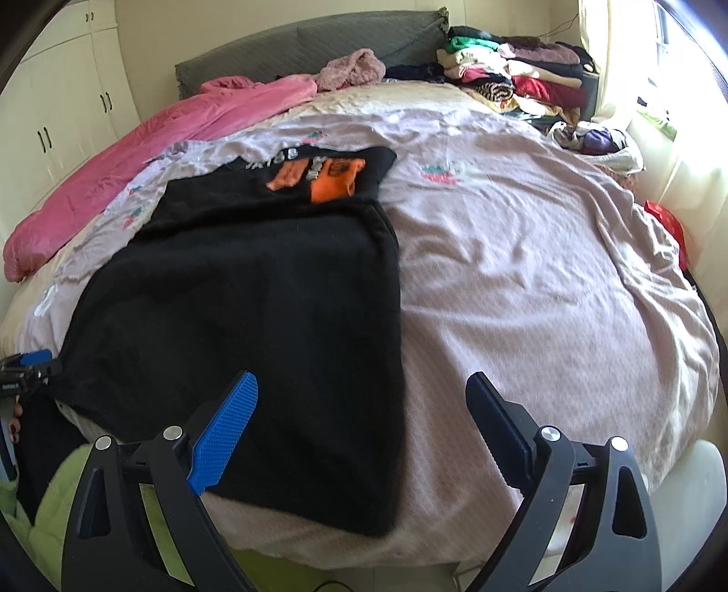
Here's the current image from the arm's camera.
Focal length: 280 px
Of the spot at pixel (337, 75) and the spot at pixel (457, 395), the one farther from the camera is the spot at pixel (337, 75).
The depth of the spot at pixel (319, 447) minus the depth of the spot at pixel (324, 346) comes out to -3.3 centimetres.
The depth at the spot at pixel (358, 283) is 19.6 centimetres.
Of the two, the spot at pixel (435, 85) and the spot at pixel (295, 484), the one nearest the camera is the spot at pixel (295, 484).
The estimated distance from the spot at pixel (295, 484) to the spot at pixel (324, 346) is 8.7 centimetres.
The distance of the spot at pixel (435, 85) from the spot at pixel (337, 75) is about 56.1 centimetres.
